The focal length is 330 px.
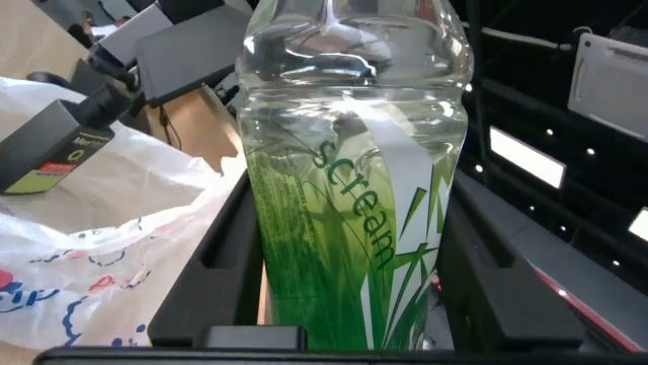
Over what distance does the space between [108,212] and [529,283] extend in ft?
1.44

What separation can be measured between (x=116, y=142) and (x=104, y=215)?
8.9 centimetres

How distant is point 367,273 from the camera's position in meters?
0.08

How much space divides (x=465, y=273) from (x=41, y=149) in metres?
0.36

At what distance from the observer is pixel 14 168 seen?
0.29m

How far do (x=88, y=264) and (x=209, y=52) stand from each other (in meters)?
0.50

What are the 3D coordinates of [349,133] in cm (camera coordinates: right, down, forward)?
(0.6, -1.1, 7.6)

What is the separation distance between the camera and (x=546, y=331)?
0.204ft

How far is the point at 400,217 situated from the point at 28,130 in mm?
356

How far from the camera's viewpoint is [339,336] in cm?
9.0

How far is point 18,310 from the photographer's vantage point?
0.695ft

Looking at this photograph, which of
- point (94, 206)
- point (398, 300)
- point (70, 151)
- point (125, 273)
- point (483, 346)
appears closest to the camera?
point (483, 346)

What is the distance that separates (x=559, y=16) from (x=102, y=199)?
4.28 metres

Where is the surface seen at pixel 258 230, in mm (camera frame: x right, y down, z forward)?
(-18, 14, 93)

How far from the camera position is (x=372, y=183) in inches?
3.06

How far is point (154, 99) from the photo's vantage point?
541mm

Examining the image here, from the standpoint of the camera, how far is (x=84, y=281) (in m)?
0.23

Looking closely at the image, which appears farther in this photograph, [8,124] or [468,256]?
[8,124]

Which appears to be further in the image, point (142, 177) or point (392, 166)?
point (142, 177)

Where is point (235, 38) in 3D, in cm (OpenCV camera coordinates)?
(-17.0, -27.9, 63.3)

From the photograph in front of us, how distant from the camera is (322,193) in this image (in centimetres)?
7.9

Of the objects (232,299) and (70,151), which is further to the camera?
(70,151)

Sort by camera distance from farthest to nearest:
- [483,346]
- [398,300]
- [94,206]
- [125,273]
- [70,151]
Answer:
[94,206]
[70,151]
[125,273]
[398,300]
[483,346]
